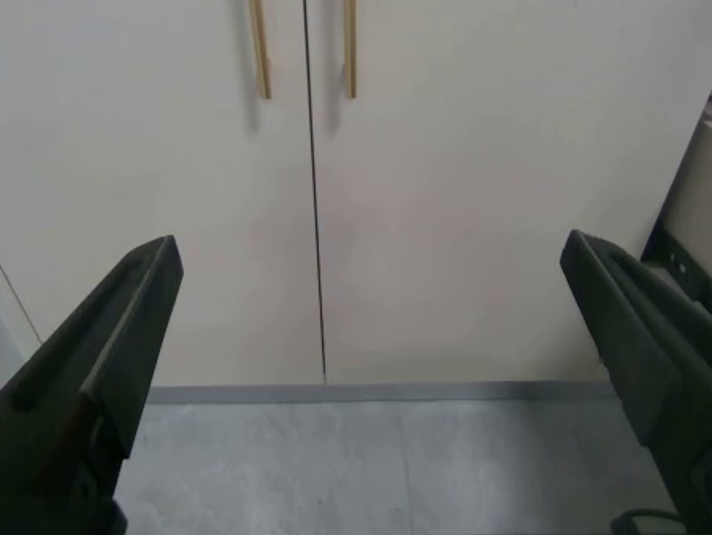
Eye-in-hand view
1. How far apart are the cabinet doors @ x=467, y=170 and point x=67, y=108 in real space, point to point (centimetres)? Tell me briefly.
Somewhere around 42.0 cm.
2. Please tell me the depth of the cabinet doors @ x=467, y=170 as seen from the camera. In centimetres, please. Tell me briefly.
The depth is 57.0 cm.
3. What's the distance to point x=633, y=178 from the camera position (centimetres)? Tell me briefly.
About 58.4 cm from the camera.
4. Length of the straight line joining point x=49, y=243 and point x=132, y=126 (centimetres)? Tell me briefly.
20.1 cm or so.
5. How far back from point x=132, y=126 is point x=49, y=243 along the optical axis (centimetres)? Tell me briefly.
8.4 cm, approximately.
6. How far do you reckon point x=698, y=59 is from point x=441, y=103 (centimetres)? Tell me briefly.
Just about 24.6 cm.
